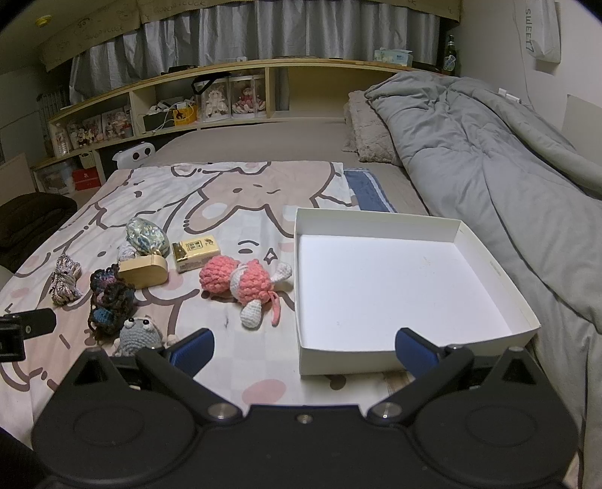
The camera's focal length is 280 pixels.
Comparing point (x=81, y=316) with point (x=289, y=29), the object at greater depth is point (x=289, y=29).
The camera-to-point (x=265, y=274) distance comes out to 0.355 meters.
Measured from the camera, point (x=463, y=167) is 0.540 meters away.
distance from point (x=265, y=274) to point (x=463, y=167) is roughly 0.502 meters
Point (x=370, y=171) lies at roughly 0.785 meters from the camera.
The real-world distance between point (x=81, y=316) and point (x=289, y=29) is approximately 1.522 meters.
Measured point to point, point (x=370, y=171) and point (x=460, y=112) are 0.358 meters apart.
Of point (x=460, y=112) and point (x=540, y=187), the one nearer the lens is point (x=540, y=187).
